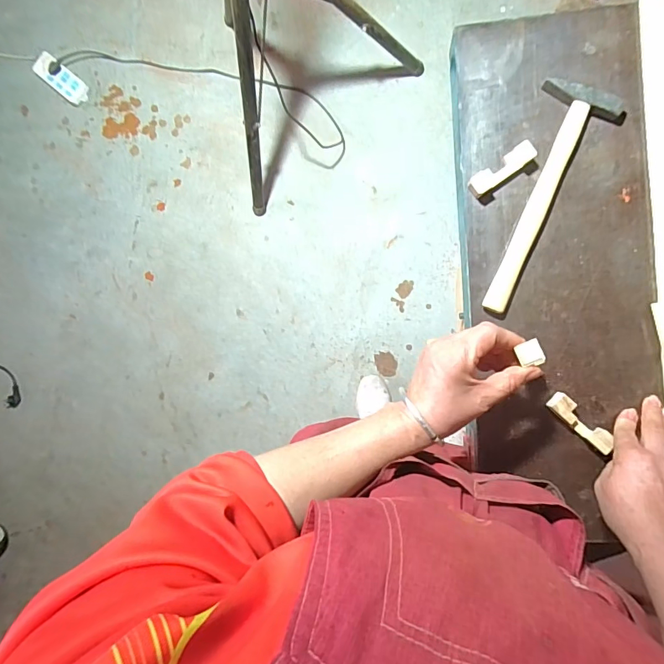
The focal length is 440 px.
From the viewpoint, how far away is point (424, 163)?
50.66 inches

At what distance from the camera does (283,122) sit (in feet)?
4.397

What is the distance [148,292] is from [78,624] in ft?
4.297

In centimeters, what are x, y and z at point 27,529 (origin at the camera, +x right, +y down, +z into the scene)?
(-100.1, 64.8, 144.7)

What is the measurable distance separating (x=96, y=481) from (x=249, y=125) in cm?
119.5

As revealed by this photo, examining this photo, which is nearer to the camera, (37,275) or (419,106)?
(419,106)

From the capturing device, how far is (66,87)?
139.3 centimetres

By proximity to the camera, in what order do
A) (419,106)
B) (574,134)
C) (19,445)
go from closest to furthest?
(574,134), (419,106), (19,445)

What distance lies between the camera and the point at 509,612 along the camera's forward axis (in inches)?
7.78

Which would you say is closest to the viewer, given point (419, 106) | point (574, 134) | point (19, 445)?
point (574, 134)

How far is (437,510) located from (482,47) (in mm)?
536

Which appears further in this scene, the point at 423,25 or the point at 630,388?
the point at 423,25

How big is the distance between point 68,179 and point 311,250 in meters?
0.820

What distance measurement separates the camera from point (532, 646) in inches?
7.23

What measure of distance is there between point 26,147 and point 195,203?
1.960 ft

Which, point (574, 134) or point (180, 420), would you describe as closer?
point (574, 134)

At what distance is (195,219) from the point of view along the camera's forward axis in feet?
4.506

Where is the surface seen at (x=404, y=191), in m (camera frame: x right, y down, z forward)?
(0.215, -0.415, 1.304)

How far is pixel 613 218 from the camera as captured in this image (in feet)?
1.688

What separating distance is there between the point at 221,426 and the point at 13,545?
32.85 inches

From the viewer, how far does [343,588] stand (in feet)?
0.626

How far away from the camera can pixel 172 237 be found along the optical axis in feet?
4.547

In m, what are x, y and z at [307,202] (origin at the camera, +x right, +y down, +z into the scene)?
(-0.075, -0.395, 1.347)
